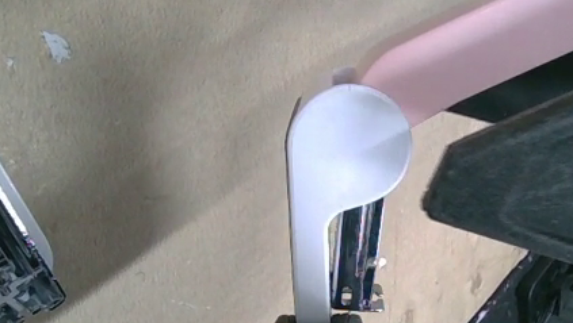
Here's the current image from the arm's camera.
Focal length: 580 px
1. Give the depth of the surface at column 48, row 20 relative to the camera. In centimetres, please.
14.2
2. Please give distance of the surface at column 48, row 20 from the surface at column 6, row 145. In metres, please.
0.030
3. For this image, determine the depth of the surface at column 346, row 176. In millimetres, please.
123
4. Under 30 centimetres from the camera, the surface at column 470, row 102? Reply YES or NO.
YES
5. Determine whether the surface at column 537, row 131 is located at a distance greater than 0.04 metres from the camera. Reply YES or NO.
YES
